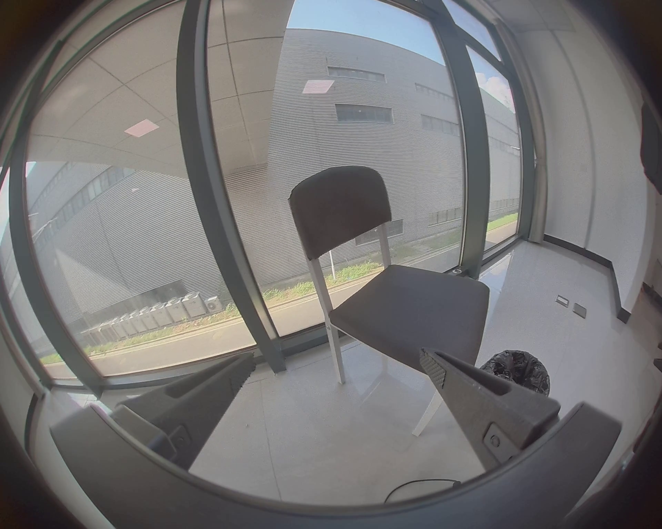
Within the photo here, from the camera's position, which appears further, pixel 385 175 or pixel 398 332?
pixel 385 175

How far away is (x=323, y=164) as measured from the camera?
2.209 ft

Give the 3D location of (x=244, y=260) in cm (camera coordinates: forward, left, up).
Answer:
(65.7, 34.2, 1.8)

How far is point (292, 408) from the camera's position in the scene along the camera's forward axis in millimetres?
593

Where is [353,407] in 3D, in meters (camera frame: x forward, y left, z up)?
(0.574, -0.087, -0.553)

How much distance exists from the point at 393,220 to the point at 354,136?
0.452 metres

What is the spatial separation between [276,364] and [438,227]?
47.69 inches

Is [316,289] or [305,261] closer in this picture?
[316,289]

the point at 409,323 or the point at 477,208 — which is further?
the point at 477,208

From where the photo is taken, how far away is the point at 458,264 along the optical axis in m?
1.244

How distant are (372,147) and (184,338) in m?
1.319

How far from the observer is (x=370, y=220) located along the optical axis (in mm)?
541

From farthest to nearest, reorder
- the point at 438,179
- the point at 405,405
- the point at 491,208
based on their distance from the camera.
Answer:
the point at 491,208, the point at 438,179, the point at 405,405

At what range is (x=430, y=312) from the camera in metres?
0.400

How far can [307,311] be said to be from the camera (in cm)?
89.9

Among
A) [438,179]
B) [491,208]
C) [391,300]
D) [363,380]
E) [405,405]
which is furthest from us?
[491,208]

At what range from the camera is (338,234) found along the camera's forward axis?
458 millimetres

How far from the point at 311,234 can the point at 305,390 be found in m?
0.670

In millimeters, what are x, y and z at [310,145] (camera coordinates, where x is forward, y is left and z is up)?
(627, 82, 482)

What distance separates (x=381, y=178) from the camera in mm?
566

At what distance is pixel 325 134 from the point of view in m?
0.628

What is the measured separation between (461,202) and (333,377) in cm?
135.3

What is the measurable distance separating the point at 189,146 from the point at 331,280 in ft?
2.539
